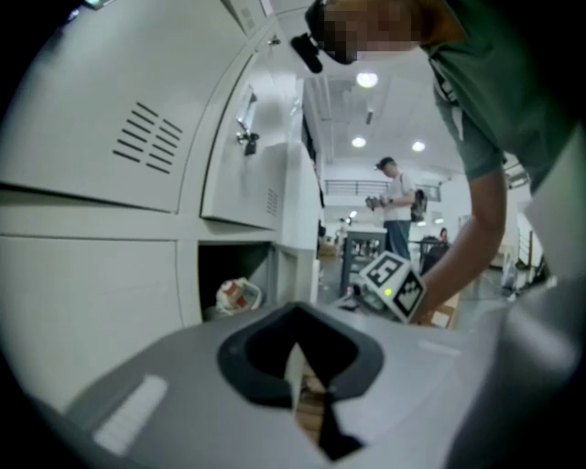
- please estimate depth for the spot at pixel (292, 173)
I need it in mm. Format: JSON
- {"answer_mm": 442}
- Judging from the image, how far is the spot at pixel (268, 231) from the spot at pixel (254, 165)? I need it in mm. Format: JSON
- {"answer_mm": 167}
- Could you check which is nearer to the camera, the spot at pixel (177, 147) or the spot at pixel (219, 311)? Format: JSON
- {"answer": "spot at pixel (177, 147)"}
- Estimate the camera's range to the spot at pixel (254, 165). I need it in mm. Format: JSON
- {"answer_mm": 242}
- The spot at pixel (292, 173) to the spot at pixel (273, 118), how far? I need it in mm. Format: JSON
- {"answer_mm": 184}
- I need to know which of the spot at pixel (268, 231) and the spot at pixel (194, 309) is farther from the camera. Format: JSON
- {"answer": "spot at pixel (268, 231)"}
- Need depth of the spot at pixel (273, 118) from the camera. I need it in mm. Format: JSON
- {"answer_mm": 287}
